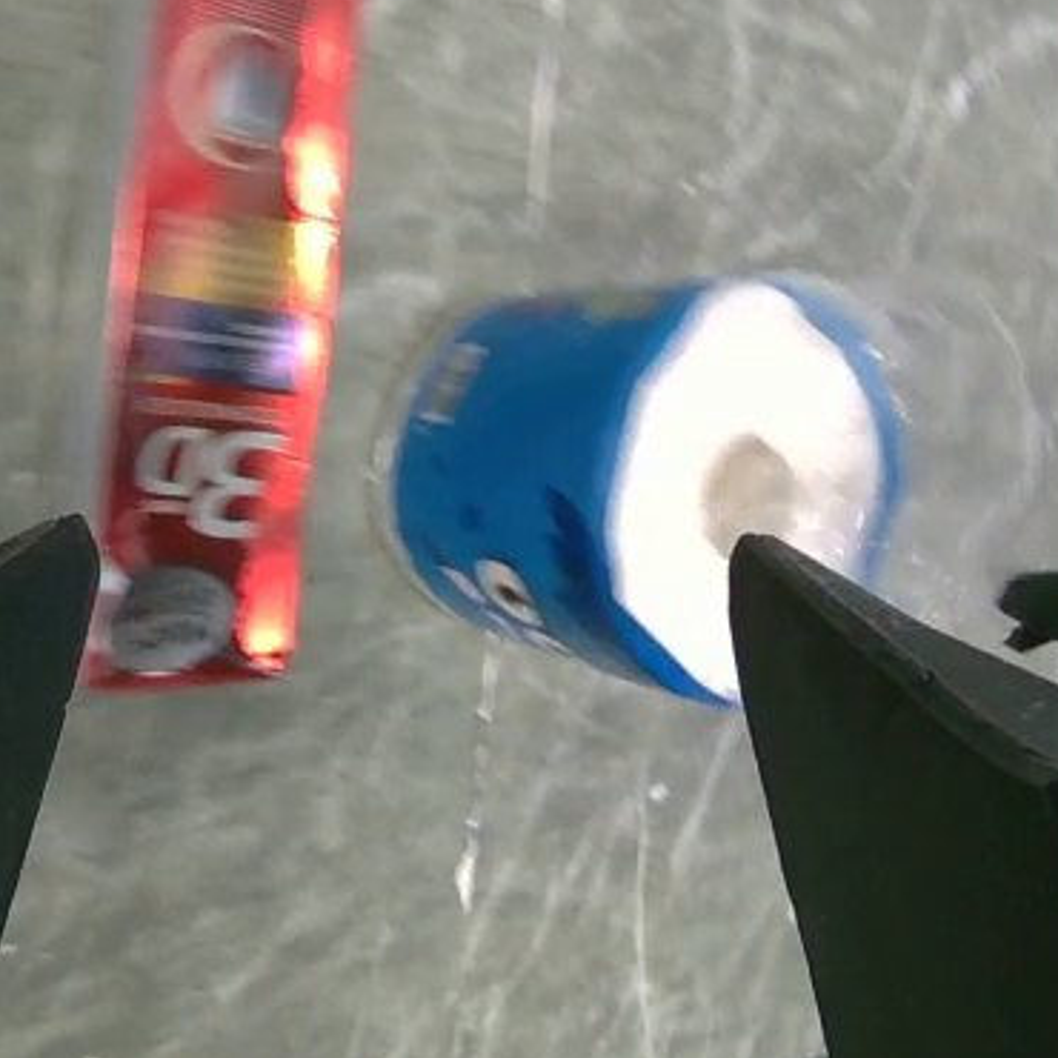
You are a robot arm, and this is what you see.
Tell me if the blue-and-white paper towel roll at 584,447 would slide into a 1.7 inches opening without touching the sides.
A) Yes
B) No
B
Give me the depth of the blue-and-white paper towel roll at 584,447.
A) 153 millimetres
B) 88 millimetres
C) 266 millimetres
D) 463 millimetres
C
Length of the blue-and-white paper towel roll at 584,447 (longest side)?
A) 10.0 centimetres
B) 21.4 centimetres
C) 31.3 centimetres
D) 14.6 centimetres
D
